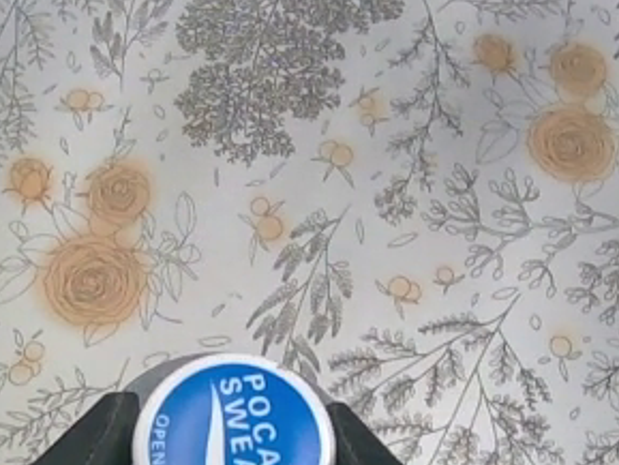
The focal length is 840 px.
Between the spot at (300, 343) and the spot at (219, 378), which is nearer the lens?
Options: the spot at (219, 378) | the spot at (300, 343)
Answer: the spot at (219, 378)
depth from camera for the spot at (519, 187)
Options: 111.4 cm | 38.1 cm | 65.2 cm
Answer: 38.1 cm
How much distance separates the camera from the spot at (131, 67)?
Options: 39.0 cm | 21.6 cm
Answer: 39.0 cm
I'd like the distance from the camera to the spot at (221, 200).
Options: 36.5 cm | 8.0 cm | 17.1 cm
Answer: 36.5 cm
